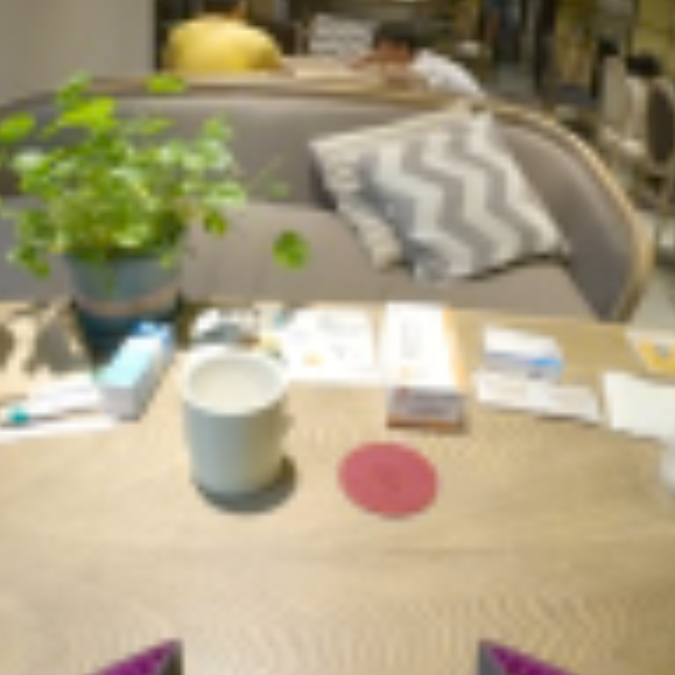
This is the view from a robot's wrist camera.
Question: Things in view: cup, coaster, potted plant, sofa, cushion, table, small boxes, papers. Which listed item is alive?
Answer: Plant

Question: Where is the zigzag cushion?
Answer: On the sofa

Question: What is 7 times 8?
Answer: Seven times eight is 56.

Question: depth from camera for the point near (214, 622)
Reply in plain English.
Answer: As far as I can tell, the point near (214, 622) is 39.8 centimetres from the camera.

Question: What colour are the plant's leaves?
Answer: Green

